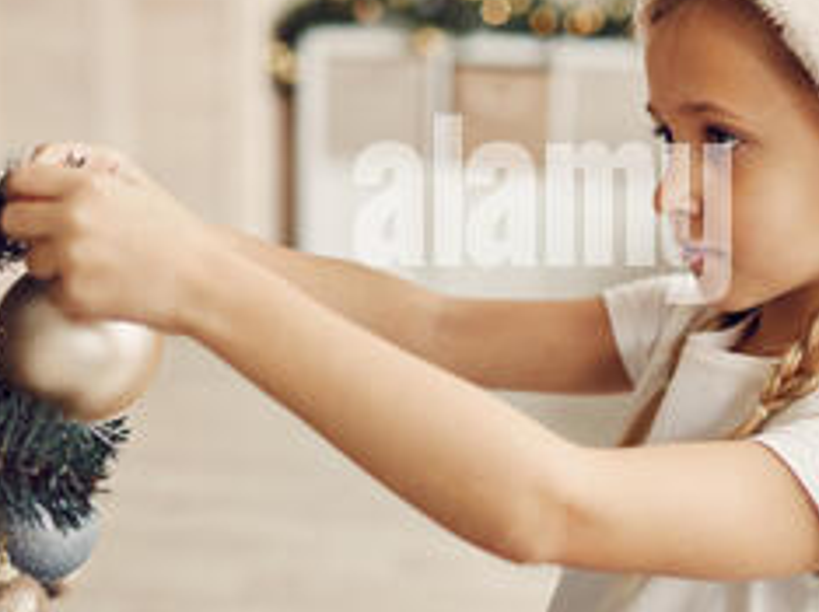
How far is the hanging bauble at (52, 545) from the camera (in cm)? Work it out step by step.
Endpoints: (6, 537), (99, 537)
True size ≈ 5.0 cm
Size in pixels = 99 - 6 = 93 px
Focal length ≈ 1170 px
Distance = focal length × true size / size in pixels = 1170 × 5.0 / 93 = 62.9 cm
